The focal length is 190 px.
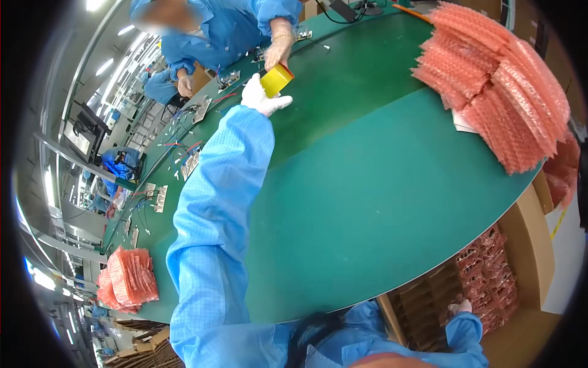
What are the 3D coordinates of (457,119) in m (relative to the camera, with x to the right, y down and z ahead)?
(0.340, -0.146, 0.300)

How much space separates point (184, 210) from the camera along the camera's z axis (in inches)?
8.55

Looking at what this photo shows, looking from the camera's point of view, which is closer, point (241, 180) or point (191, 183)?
point (191, 183)

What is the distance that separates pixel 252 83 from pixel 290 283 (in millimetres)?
445

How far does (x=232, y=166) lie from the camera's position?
0.954 feet

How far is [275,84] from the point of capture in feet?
1.313

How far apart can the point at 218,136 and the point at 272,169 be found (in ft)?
0.611

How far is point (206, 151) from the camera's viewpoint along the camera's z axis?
29.0 centimetres

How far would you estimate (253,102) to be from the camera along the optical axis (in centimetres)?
34.1

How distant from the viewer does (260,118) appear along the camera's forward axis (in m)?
0.313

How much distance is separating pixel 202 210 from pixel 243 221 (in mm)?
77

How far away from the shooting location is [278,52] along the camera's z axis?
0.377 metres

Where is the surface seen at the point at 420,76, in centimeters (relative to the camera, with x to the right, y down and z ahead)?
(28.1, -26.4, 33.7)

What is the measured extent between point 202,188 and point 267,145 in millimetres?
145

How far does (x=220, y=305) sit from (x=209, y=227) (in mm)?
103

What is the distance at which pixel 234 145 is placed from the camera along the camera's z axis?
0.965 ft

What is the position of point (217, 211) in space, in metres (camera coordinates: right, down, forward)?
(-0.131, 0.040, 0.260)

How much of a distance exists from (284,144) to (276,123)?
105 millimetres

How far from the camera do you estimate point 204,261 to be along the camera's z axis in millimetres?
194
